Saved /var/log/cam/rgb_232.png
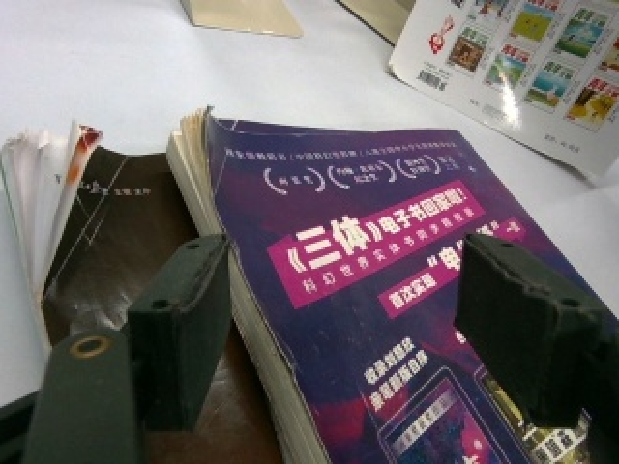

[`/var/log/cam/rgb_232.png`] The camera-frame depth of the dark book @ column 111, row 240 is 0.144 m.
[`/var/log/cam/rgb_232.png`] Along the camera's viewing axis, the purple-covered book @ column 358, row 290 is 0.153 m out.
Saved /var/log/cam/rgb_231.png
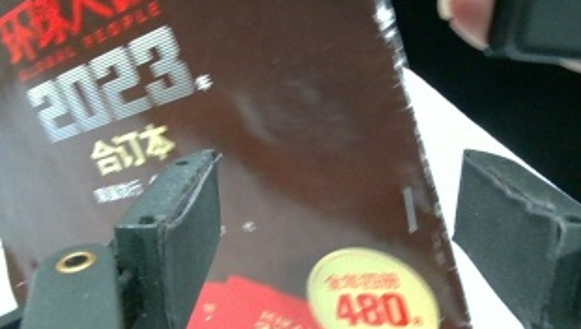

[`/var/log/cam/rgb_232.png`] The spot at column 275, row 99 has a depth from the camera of 0.245 m.
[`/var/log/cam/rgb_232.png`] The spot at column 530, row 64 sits 0.317 m from the camera.
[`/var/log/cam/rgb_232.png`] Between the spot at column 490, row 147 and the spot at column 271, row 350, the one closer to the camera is the spot at column 271, row 350.
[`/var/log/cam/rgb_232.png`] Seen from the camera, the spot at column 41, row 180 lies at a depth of 0.130 m.
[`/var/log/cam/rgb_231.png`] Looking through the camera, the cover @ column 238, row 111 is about 0.109 m away.
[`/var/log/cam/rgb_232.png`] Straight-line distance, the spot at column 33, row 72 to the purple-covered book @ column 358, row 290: 0.175 m.
